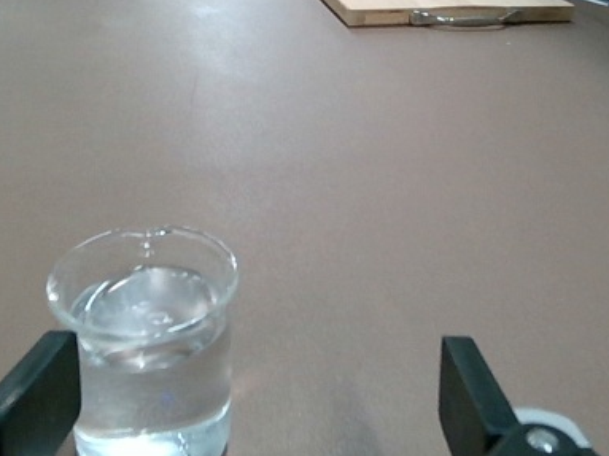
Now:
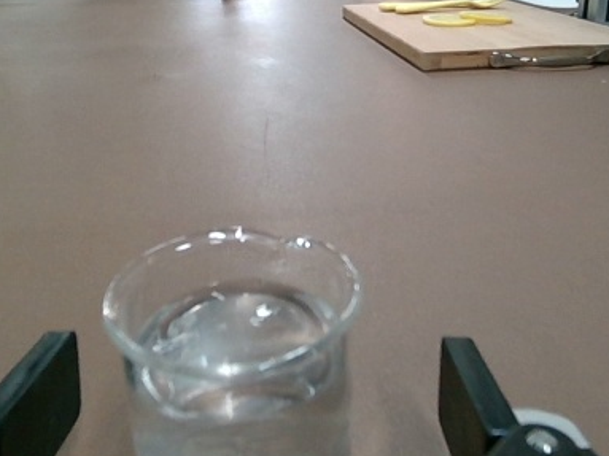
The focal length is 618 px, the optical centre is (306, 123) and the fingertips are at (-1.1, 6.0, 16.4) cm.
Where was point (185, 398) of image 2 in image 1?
[108, 352]
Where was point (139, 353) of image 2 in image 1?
[75, 324]
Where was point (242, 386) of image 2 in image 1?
[151, 346]
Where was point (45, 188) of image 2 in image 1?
out of view
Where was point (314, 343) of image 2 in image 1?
[204, 315]
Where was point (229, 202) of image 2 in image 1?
[159, 162]
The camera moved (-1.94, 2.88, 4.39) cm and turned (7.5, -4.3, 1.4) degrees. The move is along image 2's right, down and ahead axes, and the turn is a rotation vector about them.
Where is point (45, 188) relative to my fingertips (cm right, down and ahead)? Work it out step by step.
Same point in image 1: out of view, so can't triangulate
Depth by eye ≈ 31.0 cm
Right of the camera = (x - centre x) * depth / focal length = (45 - 306) * 31.0 / 618 = -13.1 cm
Down from the camera = (y - centre y) * depth / focal length = (188 - 123) * 31.0 / 618 = 3.3 cm
Offset = (right, down, depth) - fingertips = (-13.1, 3.3, 31.0) - (-1.1, 6.0, 16.4) = (-12.0, -2.7, 14.6) cm
Would closing now pinch that exact spot? no
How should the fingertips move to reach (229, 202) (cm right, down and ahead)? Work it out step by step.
Same point in image 1: (159, 162)
Lens distortion: small
With the camera's turn undone = (159, 162) rotated by (-7.5, 4.3, -1.4) degrees = (207, 246)
Disparity in y = 246 - 202 = 44 px
Pixels from centre = 246 - 123 = 123 px
Depth = (focal length * move down - pixels from centre * move ahead) / disparity = (618 * 2.88 - 123 * 4.39) / 44 = (1779.84 - 539.97) / 44 = 1239.87 / 44 = 28.2 cm
Right of the camera = (x - centre x) * depth / focal length = (229 - 306) * 28.2 / 618 = -3.5 cm
Down from the camera = (y - centre y) * depth / focal length = (202 - 123) * 28.2 / 618 = 3.6 cm
Offset = (right, down, depth) - fingertips = (-3.5, 3.6, 28.2) - (-1.1, 6.0, 16.4) = (-2.4, -2.4, 11.8) cm
Would closing now pinch that exact spot? no
